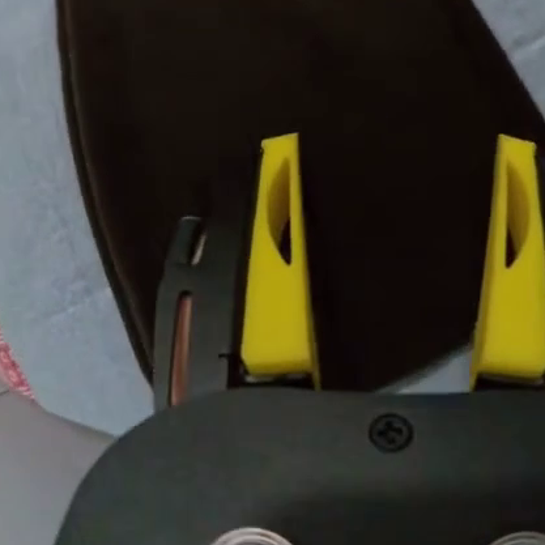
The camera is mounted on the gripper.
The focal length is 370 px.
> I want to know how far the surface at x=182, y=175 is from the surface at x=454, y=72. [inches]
About 6.6 in.
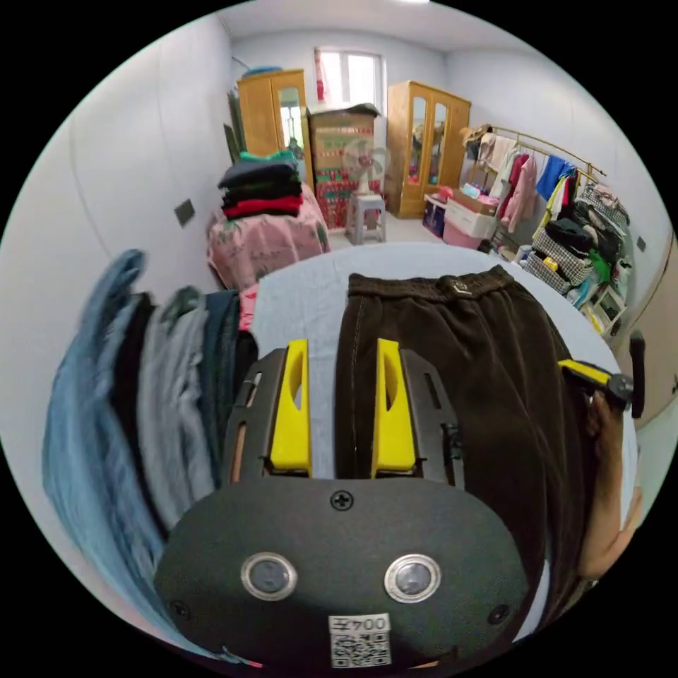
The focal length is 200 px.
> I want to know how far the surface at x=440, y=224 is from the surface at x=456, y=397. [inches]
About 105.4 in.
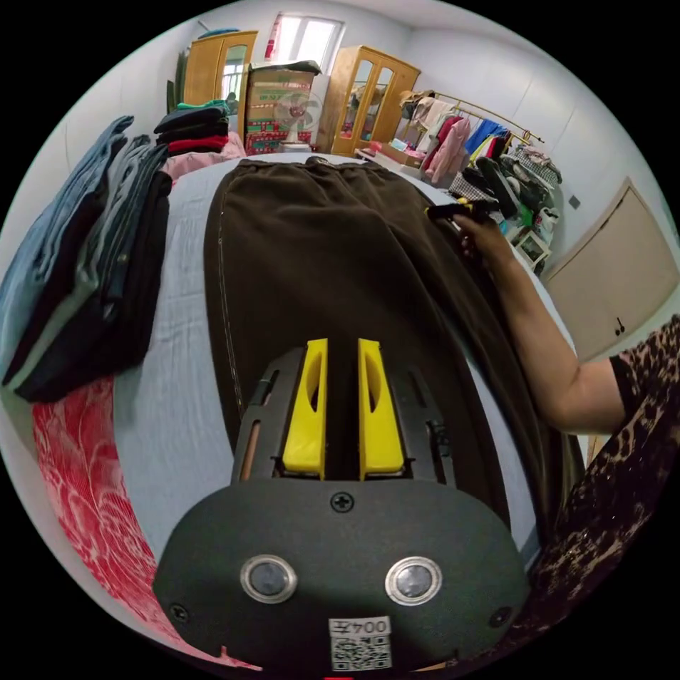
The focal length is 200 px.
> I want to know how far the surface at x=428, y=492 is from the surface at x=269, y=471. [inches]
About 2.0 in.
